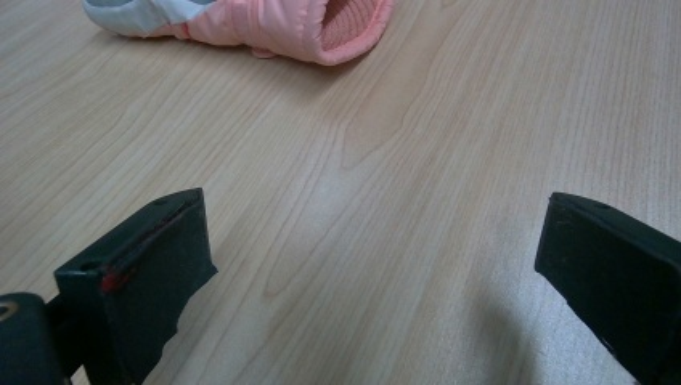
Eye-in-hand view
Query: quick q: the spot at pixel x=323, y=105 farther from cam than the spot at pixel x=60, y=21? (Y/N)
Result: N
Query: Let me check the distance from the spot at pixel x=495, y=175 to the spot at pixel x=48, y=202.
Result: They're about 19.5 cm apart.
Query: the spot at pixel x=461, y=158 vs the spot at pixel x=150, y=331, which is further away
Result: I think the spot at pixel x=461, y=158.
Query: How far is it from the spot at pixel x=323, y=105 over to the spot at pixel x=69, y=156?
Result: I'd say 13.1 cm.
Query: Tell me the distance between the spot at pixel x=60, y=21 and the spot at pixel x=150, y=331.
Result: About 30.6 cm apart.
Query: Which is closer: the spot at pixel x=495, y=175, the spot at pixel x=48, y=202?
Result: The spot at pixel x=495, y=175, by the look of it.
